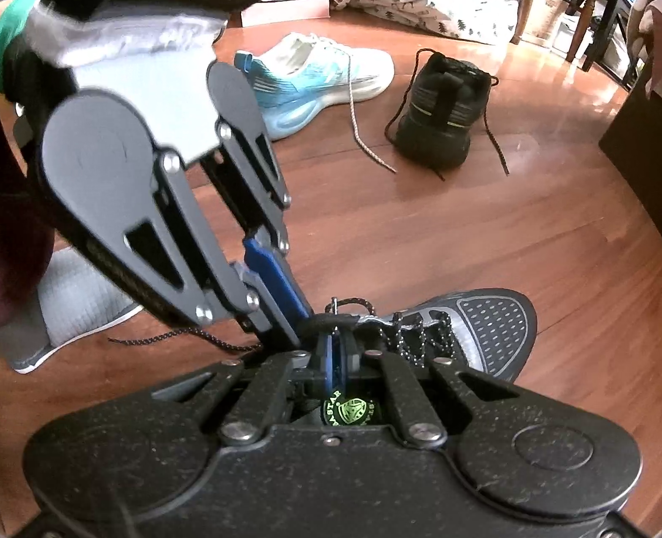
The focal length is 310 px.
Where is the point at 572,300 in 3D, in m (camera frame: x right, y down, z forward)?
(0.268, 0.036, 0.273)

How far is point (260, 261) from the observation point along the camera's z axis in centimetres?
14.3

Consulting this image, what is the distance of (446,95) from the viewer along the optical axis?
10.94 inches

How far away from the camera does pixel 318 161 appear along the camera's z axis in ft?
1.143

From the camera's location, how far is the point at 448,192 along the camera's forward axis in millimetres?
333

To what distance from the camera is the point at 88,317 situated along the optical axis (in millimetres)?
224

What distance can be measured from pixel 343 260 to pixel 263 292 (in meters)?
0.161

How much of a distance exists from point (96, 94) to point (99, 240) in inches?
1.85

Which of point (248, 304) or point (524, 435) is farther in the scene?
point (248, 304)

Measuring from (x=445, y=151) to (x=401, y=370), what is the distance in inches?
12.10

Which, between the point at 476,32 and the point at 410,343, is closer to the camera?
the point at 410,343

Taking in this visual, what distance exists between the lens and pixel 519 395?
0.203ft

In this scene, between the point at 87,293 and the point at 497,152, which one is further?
the point at 497,152

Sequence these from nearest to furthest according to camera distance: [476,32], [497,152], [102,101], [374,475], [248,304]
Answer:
[374,475] < [102,101] < [248,304] < [497,152] < [476,32]

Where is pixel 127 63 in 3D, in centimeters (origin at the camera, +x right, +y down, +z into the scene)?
(-7.0, -7.0, 7.4)

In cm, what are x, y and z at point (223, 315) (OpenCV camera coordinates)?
(-4.1, 1.8, 11.5)

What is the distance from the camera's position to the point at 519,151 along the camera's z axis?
382 millimetres

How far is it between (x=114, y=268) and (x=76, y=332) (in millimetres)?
233

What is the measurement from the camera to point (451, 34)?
575 mm

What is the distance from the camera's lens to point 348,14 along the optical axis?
63.5 centimetres

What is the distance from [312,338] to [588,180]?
0.517 m

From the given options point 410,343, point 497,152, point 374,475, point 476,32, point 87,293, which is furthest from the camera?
point 476,32
